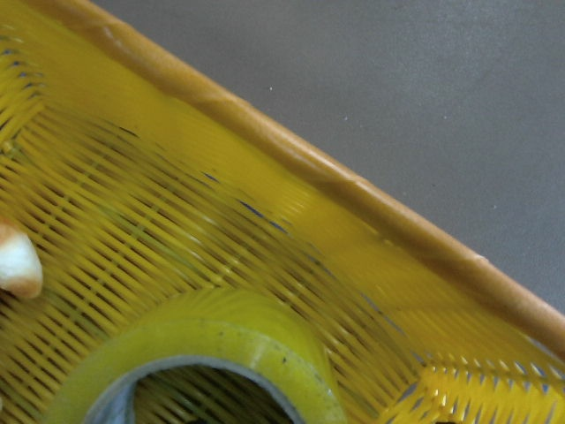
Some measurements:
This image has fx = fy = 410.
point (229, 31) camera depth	20 cm.
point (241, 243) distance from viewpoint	18 cm.
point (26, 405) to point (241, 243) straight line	12 cm.
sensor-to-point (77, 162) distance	19 cm.
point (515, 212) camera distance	19 cm.
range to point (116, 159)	19 cm.
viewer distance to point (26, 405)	19 cm.
